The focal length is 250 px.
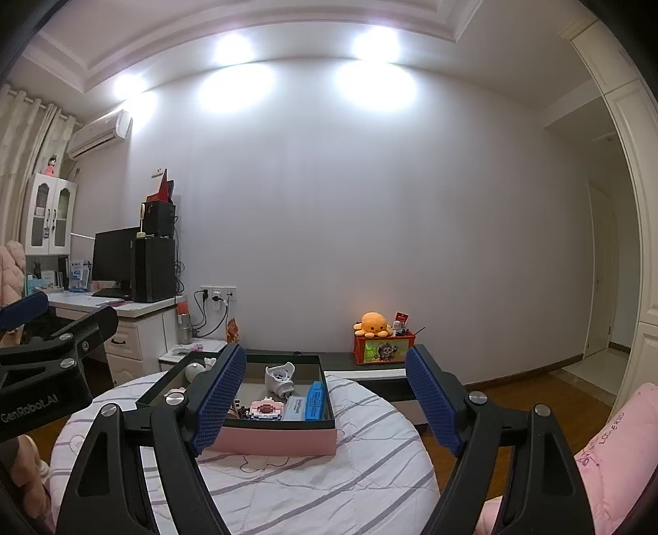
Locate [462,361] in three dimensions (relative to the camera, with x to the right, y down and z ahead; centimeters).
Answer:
(100.8, 57.8, 158.9)

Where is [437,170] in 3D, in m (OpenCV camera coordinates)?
(0.778, -0.763, 1.495)

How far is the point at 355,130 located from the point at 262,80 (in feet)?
2.722

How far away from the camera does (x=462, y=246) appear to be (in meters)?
1.535

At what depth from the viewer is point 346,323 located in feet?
5.074

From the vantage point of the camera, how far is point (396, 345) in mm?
1337

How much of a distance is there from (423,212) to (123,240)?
2.018 metres

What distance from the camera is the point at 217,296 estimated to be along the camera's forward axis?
1.502 m

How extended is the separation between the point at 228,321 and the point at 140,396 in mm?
1206

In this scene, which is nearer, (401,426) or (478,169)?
(401,426)

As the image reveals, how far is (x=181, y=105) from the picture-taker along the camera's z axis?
140.3 cm

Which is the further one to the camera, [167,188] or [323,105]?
[323,105]

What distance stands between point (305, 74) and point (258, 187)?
993 millimetres

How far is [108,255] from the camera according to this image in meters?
1.303

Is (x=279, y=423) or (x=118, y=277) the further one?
(x=118, y=277)

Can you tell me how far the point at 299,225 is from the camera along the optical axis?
1.498m

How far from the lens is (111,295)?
1.229 meters
